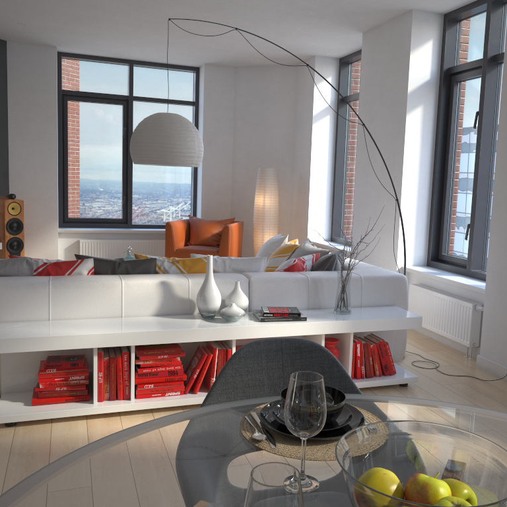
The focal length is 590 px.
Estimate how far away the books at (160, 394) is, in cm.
354.0
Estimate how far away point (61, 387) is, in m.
3.368
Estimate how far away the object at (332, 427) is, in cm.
143.9
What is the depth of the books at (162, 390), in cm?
352.1
